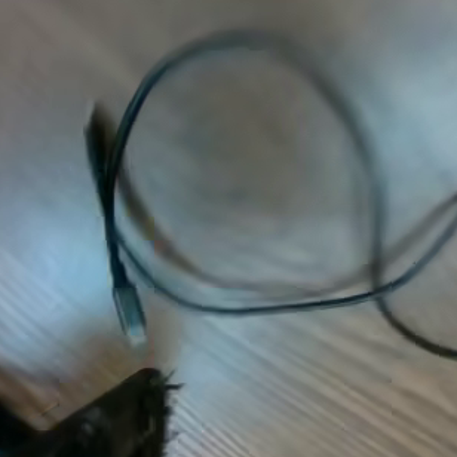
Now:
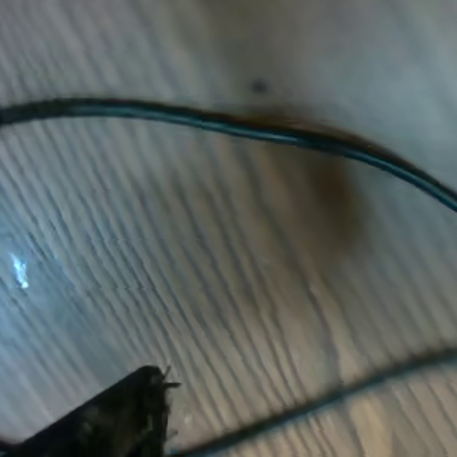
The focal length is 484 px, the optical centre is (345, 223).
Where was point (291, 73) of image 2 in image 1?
out of view
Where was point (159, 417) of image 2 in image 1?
on the gripper
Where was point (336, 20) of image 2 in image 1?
out of view
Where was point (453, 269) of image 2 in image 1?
out of view
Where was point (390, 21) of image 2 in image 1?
out of view
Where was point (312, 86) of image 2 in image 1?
out of view
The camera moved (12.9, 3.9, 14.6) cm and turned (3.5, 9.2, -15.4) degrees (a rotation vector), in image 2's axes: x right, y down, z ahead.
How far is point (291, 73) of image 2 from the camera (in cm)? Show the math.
Same point in image 1: out of view, so can't triangulate
Depth by eye: about 14.1 cm
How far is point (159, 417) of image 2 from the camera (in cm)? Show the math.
Same point in image 1: it moves with the camera, so can't triangulate
Depth by eye: about 9.6 cm
